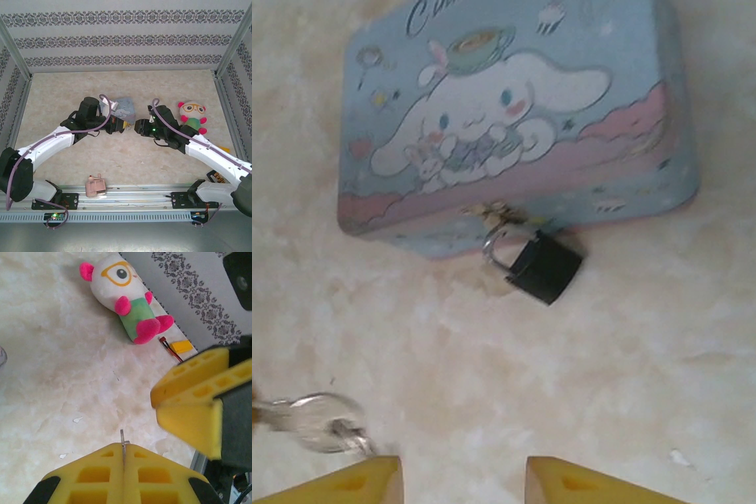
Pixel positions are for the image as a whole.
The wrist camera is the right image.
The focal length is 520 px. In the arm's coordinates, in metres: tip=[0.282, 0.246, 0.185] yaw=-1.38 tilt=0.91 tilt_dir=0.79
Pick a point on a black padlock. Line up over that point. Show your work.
Black padlock: pixel (543, 266)
Where the gripper would land: (689, 446)
Error right in the image ~ -0.055 m
Error up in the image ~ 0.088 m
Image right, in the arm's axes = (cos(yaw), sin(yaw)) = (cos(-1.38), sin(-1.38)) = (0.190, -0.982)
Image up, in the arm's axes = (-sin(yaw), cos(yaw)) = (0.982, 0.190)
Move = error right * image right + error up * image up = -0.055 * (0.190, -0.982) + 0.088 * (0.982, 0.190) = (0.076, 0.071) m
Goal = tip + move = (0.282, 0.246) + (0.076, 0.071) = (0.358, 0.317) m
Distance to move = sqrt(0.076**2 + 0.071**2) = 0.104 m
Lined up before the move (within 0.02 m)? 0.104 >= 0.02, so no
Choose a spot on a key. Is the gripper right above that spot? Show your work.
Key: pixel (301, 419)
Where the gripper would land: (689, 446)
Error right in the image ~ -0.039 m
Error up in the image ~ 0.012 m
Image right, in the arm's axes = (cos(yaw), sin(yaw)) = (cos(-1.38), sin(-1.38)) = (0.190, -0.982)
Image up, in the arm's axes = (-sin(yaw), cos(yaw)) = (0.982, 0.190)
Move = error right * image right + error up * image up = -0.039 * (0.190, -0.982) + 0.012 * (0.982, 0.190) = (0.004, 0.041) m
Goal = tip + move = (0.282, 0.246) + (0.004, 0.041) = (0.286, 0.287) m
Distance to move = sqrt(0.004**2 + 0.041**2) = 0.041 m
Lined up (within 0.02 m)? 0.041 >= 0.02, so no
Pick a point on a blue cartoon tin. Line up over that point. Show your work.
Blue cartoon tin: pixel (515, 95)
Where the gripper would land: (689, 446)
Error right in the image ~ -0.039 m
Error up in the image ~ 0.151 m
Image right, in the arm's axes = (cos(yaw), sin(yaw)) = (cos(-1.38), sin(-1.38)) = (0.190, -0.982)
Image up, in the arm's axes = (-sin(yaw), cos(yaw)) = (0.982, 0.190)
Move = error right * image right + error up * image up = -0.039 * (0.190, -0.982) + 0.151 * (0.982, 0.190) = (0.141, 0.067) m
Goal = tip + move = (0.282, 0.246) + (0.141, 0.067) = (0.423, 0.313) m
Distance to move = sqrt(0.141**2 + 0.067**2) = 0.156 m
Lined up before the move (within 0.02 m)? 0.156 >= 0.02, so no
